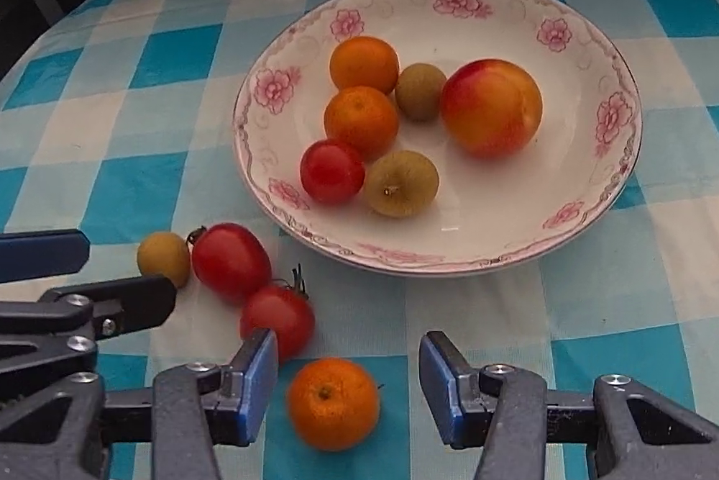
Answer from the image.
1. After spinning the image half a turn, is the white flowered plate near (498, 213) on the left-hand side?
Yes
2. If the robot exchanged the positions of the small dimpled orange mandarin near (362, 60) and the red apple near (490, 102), would the small dimpled orange mandarin near (362, 60) appear on the left or right of the red apple?
Right
3. If each were laid down on its own shelf, which would need the shorter shelf, the red apple or the white flowered plate near (498, 213)?
The red apple
4. Is the statement that the white flowered plate near (498, 213) outsizes the red apple in real life untrue?
No
5. With a barrier placed midway between the red apple and the small dimpled orange mandarin near (362, 60), which side of it in the image, left or right, would the arm reach to grab the red apple?
Right
